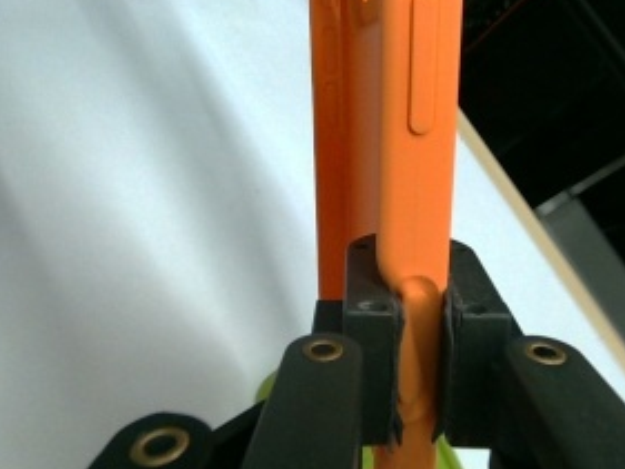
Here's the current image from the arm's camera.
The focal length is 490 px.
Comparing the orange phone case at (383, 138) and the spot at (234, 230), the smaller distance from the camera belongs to the orange phone case at (383, 138).
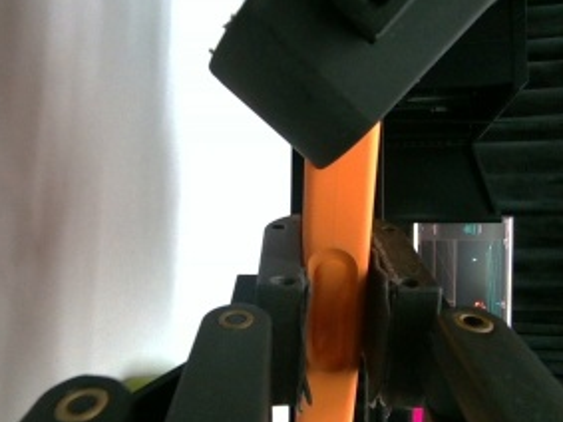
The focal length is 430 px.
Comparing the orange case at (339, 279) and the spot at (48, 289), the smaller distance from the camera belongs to the orange case at (339, 279).
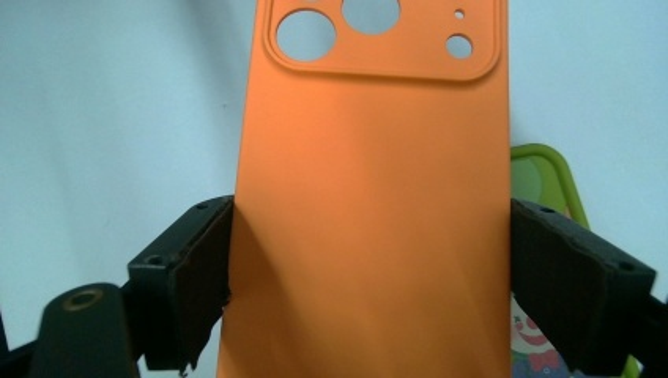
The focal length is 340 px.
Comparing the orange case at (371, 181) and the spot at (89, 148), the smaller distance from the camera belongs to the orange case at (371, 181).
